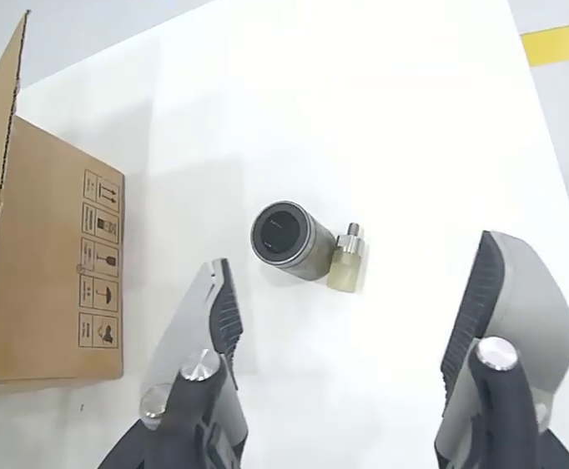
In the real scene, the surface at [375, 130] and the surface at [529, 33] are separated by 34.8 inches, point to point.
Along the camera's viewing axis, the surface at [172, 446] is 3.0 inches out.
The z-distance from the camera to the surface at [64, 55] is 67.3 inches.
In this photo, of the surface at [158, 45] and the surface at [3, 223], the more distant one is the surface at [158, 45].
